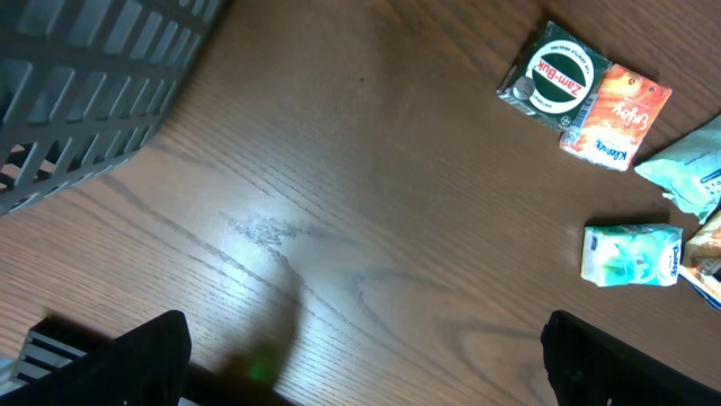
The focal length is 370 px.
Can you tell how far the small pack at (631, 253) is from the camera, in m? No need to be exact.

0.32

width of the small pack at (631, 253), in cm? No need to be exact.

5

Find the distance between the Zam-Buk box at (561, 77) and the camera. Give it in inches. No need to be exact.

11

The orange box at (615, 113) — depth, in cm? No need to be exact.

29

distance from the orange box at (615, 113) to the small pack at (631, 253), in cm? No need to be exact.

12

